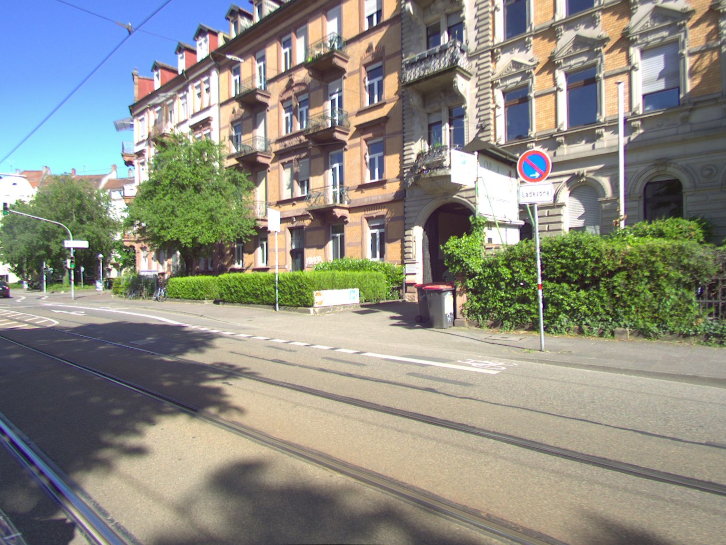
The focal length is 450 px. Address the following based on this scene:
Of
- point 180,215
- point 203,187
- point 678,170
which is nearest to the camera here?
point 678,170

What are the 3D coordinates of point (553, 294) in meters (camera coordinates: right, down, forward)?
(4.18, 0.47, 10.28)

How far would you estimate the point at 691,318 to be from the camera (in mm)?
8879

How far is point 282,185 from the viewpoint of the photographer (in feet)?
84.9

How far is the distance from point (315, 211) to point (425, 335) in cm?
1242

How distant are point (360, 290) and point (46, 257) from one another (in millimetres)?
45724

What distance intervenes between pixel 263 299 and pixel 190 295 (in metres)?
6.74

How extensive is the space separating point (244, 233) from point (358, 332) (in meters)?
13.5

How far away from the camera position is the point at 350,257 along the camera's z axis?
2230 cm

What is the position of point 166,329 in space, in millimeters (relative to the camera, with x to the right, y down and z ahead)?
(-6237, 1735, 13995)

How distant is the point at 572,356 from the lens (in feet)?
27.2

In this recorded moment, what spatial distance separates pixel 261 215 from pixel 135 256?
17713 mm

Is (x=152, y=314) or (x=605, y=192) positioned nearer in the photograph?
(x=605, y=192)

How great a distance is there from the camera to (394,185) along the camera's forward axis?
2054cm

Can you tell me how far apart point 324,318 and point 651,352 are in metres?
10.0

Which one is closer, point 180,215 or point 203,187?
point 180,215

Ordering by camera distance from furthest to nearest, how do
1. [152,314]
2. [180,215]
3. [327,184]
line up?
[327,184]
[180,215]
[152,314]

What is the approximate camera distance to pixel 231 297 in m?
19.3

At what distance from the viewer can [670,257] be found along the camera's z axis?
894 cm

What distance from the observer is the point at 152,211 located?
22909 millimetres

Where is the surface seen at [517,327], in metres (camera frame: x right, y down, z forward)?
(3.58, 1.24, 10.78)

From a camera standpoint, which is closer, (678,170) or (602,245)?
(602,245)

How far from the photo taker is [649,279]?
918cm
